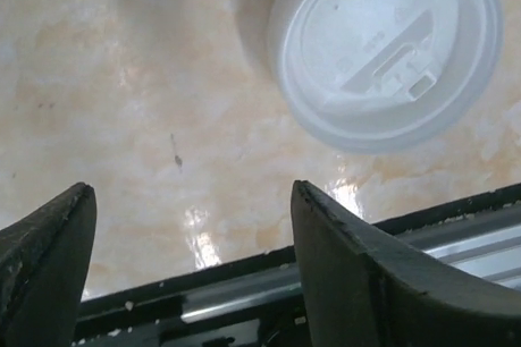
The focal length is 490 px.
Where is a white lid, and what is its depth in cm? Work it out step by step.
Location: (387, 31)
Endpoints: (273, 10), (487, 82)
Size in the image = sqrt((487 - 273)^2 + (82 - 10)^2) = 226 px
True size: about 10.0 cm
Depth = focal length * true size / size in the image = 490 * 10.0 / 226 = 21.7 cm
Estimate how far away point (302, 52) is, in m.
0.209
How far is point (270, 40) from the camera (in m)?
0.219
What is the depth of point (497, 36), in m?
0.205
